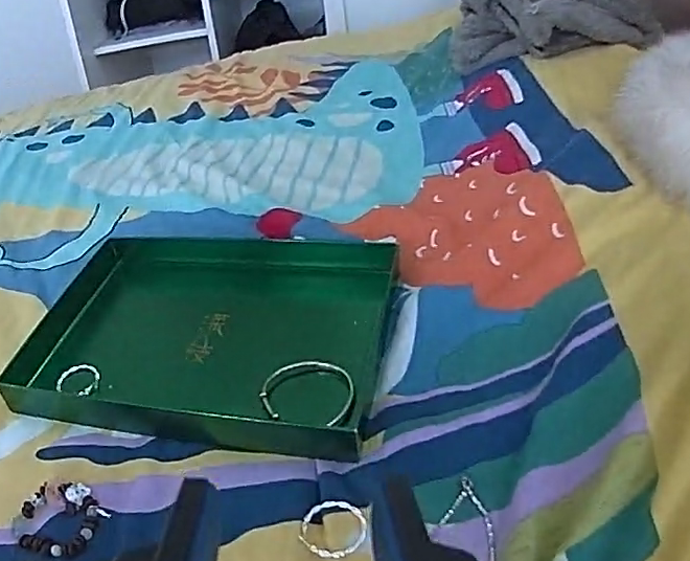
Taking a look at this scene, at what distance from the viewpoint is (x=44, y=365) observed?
1.715 feet

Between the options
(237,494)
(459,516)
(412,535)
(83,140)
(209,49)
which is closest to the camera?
(412,535)

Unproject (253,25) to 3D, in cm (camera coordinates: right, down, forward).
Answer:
(-26.2, -76.6, 180.4)

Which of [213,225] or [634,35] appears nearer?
[213,225]

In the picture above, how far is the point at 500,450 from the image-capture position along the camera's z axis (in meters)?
0.41

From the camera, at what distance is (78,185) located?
82.2cm

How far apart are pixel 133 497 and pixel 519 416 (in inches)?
10.73

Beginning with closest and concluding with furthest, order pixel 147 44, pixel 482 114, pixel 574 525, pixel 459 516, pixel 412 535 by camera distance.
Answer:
pixel 412 535
pixel 574 525
pixel 459 516
pixel 482 114
pixel 147 44

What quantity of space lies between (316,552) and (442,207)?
0.39 metres

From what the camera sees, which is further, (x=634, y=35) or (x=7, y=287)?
(x=634, y=35)

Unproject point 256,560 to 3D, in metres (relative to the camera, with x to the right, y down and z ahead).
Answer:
(-0.053, 0.172, 0.366)

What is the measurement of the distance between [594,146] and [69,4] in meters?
1.53

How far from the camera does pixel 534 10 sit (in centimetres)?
79.3

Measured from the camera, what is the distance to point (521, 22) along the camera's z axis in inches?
32.08

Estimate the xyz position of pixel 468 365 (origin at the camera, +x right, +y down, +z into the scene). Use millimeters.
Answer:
(92, 62, 468)

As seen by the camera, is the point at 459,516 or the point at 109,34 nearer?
the point at 459,516

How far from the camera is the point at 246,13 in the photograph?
184.6 cm

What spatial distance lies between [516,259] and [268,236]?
0.839 ft

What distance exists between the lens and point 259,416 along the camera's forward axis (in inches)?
18.29

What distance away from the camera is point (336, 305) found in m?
0.56

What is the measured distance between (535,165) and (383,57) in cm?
62.0

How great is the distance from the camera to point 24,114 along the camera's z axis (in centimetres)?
122.9

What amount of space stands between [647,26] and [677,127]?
452mm
